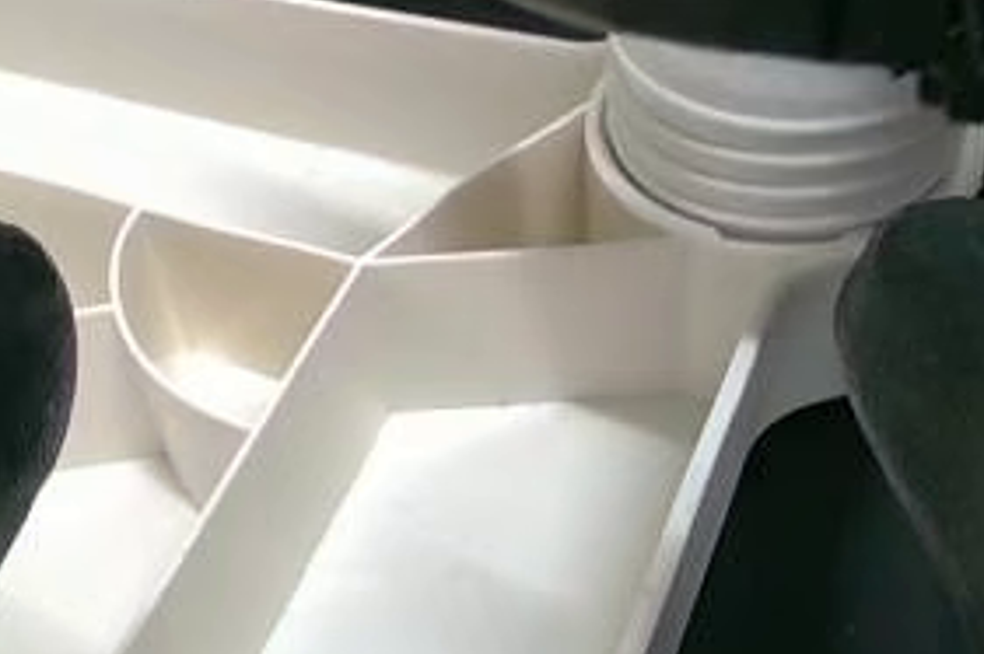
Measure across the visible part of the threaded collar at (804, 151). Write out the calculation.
Actual span ≈ 4.4 cm
Endpoints: (592, 124), (950, 171)
Span in the image = √((950 - 592)² + (171 - 124)²) = 361 px
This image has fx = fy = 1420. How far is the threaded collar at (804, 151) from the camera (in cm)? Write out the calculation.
Depth = focal length · actual span / span in the image = 1420 · 4.4 / 361 = 17.3 cm
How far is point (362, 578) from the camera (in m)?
0.182
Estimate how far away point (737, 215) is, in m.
0.173
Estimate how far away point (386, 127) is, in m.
0.237
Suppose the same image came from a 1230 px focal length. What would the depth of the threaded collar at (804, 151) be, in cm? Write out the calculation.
Depth = focal length · actual span / span in the image = 1230 · 4.4 / 361 = 15.0 cm
